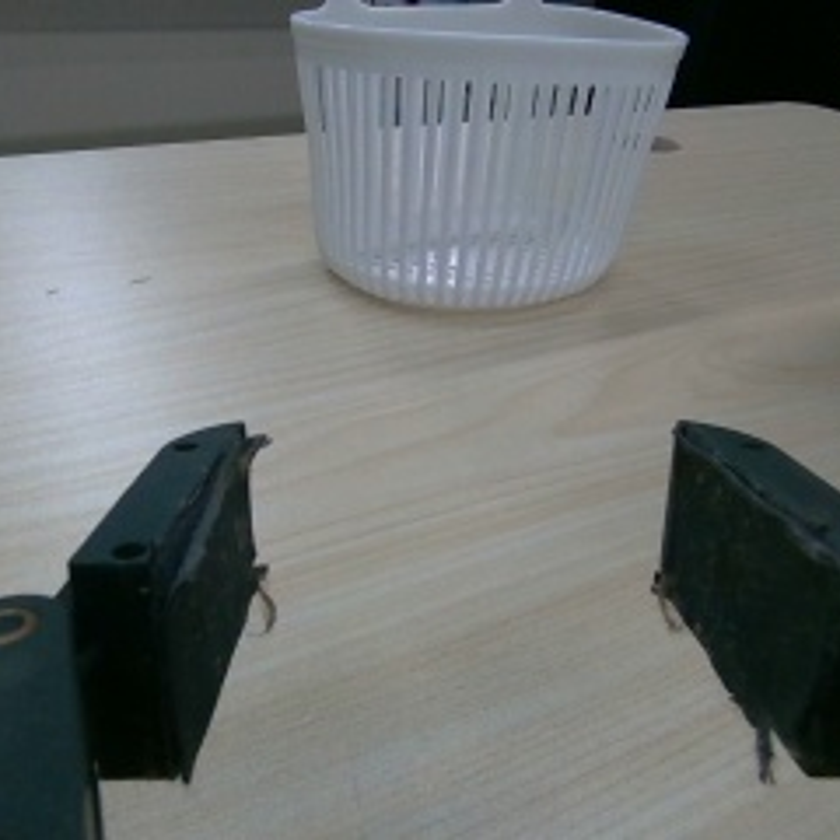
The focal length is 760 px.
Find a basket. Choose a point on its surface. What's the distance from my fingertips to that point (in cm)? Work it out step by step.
Where the fingertips would meet: at (464, 470), depth ≈ 11.4 cm
Basket: at (488, 159), depth ≈ 26.1 cm
Forward = object depth − fingertip depth = 26.1 − 11.4 = 14.7 cm
Right of the fingertips ≈ 2.1 cm
Down from the fingertips ≈ -9.7 cm
Straight-line distance = √(forward² + right² + down²) = √(14.7² + 2.1² + (-9.7)²) = 17.7 cm
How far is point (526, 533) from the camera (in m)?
0.186
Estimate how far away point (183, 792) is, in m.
0.127
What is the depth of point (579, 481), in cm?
20.6
